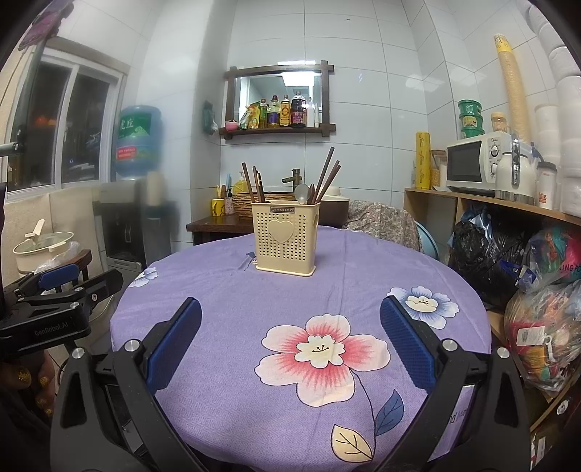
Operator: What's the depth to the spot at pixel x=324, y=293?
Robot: 400 millimetres
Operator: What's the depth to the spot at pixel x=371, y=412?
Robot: 152 millimetres
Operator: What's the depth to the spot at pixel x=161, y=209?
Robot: 959 millimetres
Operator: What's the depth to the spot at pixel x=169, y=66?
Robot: 939 millimetres
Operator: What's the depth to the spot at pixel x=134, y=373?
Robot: 49 millimetres
